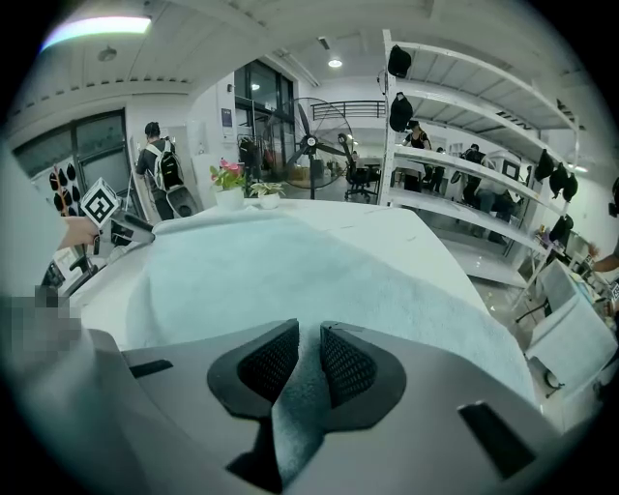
Taking the spot at pixel <296, 310> as the reference, the spot at pixel <381, 218> is farther away by 7.9 inches.
Seen from the camera, the spot at pixel <250, 121> lies at a depth of 126.2 inches.
The range from the camera to the spot at pixel <427, 324> is 4.1 inches.
The spot at pixel <299, 254> sits 8.1 inches from the camera.
Relative to the camera, the spot at pixel <184, 164> sits at a depth of 68.3 inches.
The picture puts the spot at pixel <295, 195> at a depth of 109.0 inches.
